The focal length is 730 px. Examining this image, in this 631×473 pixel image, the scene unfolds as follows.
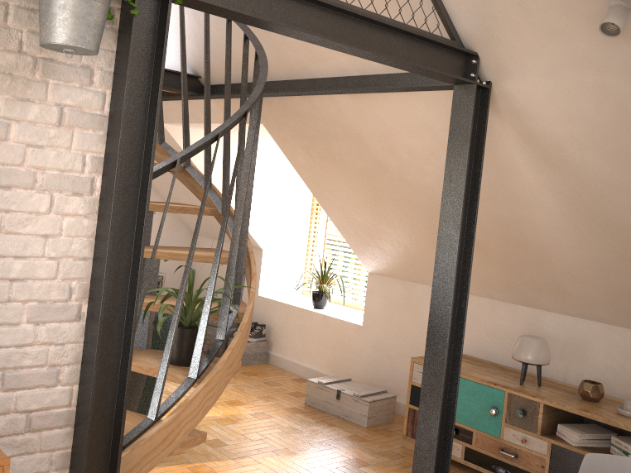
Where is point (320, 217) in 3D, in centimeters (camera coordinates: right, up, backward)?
(5, 21, -770)

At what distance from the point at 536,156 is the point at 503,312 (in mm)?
1773

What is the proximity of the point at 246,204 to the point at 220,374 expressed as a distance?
2.78 ft

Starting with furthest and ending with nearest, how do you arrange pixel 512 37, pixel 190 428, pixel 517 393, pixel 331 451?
pixel 331 451, pixel 517 393, pixel 512 37, pixel 190 428

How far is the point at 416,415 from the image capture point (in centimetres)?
526

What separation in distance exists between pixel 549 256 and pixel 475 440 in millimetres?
1288

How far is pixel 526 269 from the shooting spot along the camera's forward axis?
4.95 m

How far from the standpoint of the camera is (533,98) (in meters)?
3.67

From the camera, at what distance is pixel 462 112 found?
3.70 metres

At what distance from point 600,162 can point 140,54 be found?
2439 millimetres

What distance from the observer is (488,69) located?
3.68 metres

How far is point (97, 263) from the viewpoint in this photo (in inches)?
96.0

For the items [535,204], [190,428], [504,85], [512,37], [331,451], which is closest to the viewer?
[190,428]

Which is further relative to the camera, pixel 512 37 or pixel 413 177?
pixel 413 177

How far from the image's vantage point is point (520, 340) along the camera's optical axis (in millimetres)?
4866

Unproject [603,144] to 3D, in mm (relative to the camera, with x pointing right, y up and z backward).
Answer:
(1413, 456, -3647)

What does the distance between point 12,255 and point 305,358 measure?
16.1ft

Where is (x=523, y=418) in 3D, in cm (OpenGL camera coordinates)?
(128, -112, -466)

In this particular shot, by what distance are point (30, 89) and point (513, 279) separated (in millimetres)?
3748

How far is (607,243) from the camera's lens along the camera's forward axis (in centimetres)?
425

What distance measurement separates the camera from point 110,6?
2388 millimetres

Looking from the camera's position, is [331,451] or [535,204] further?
[331,451]

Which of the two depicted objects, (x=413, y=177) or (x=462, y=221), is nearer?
(x=462, y=221)
